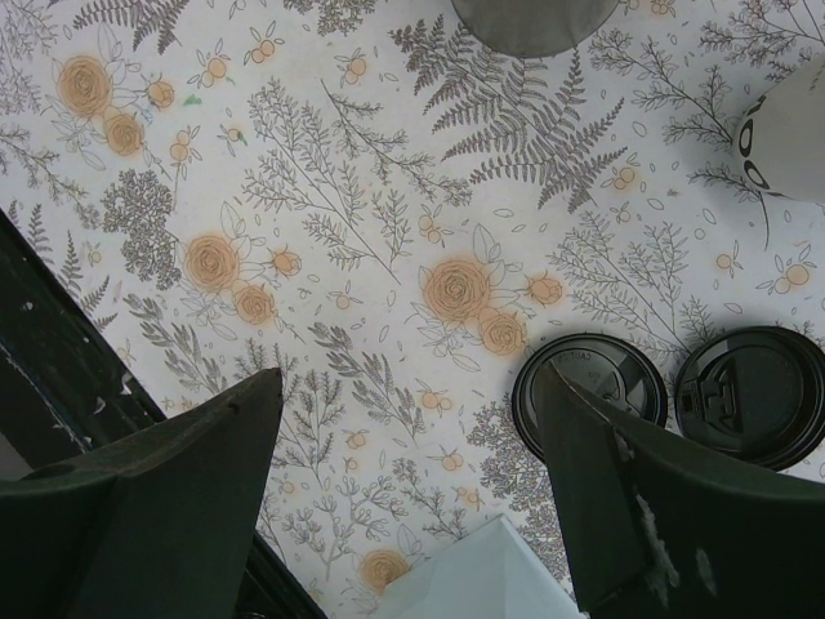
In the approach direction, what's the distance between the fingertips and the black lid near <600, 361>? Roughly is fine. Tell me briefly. 0.10 m more.
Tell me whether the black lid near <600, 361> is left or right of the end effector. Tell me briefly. Right for the black lid near <600, 361>.
